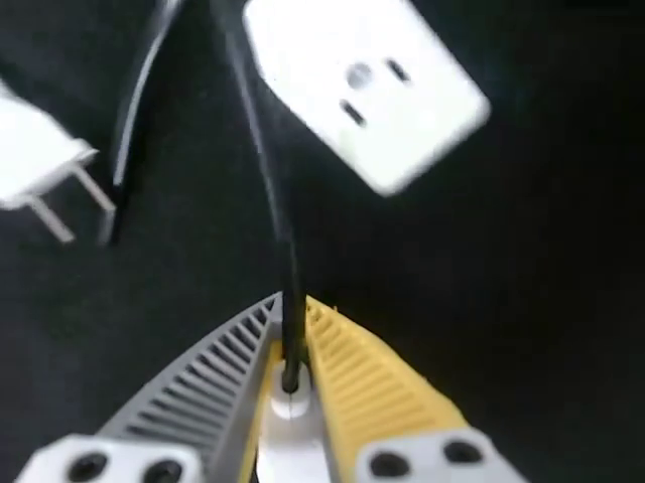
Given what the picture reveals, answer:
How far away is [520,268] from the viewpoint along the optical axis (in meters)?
0.14

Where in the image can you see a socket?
(367, 87)

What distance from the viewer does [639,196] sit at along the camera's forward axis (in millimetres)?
126

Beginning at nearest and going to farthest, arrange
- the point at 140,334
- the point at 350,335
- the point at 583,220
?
the point at 350,335
the point at 583,220
the point at 140,334

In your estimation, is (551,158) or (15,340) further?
(15,340)

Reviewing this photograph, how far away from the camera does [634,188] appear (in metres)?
0.12

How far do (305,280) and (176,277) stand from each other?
41 millimetres

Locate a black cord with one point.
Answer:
(284,242)

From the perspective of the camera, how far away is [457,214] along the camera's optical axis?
131 mm

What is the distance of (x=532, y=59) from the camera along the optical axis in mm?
110

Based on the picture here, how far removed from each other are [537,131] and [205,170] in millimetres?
91

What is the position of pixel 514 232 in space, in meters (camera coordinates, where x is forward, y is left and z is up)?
(0.133, -0.056, 0.003)

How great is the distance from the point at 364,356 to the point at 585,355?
95mm

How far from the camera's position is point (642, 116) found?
11.5 centimetres

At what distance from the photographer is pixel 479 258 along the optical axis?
138 mm

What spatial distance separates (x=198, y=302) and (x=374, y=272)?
5.8cm

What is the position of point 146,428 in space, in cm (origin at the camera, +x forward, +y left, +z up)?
(8.0, 3.1, -3.3)

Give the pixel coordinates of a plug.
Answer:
(40, 176)

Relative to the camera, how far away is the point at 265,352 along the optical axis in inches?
4.06

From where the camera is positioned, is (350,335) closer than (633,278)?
Yes
